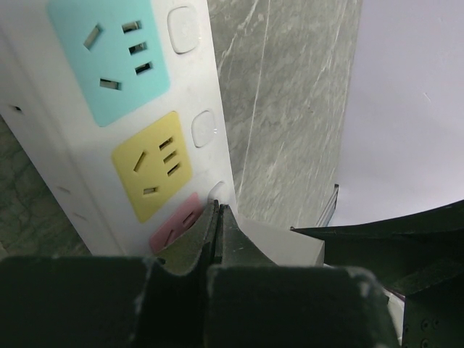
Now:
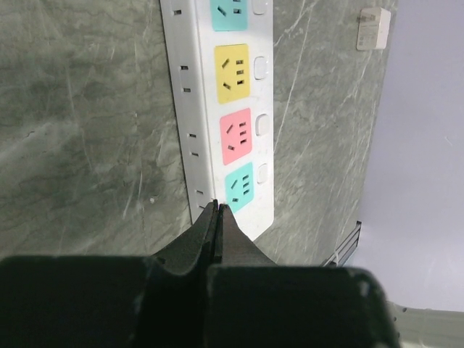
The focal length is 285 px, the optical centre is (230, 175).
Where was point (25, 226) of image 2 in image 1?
out of view
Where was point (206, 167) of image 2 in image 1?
hidden
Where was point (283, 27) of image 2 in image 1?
[236, 24]
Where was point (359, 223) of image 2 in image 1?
[336, 186]
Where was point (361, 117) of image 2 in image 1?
[336, 85]
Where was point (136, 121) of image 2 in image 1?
hidden
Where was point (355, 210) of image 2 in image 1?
[333, 178]
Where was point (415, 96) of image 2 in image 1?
[392, 49]
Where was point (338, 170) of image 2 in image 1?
[315, 153]
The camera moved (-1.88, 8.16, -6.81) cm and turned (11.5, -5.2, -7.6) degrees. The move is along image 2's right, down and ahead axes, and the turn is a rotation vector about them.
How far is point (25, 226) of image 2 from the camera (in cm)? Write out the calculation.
In image 1: out of view, so can't triangulate
Estimated depth ≈ 13.6 cm
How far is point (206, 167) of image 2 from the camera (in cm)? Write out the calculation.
In image 1: hidden, so can't triangulate
Estimated depth ≈ 18.6 cm
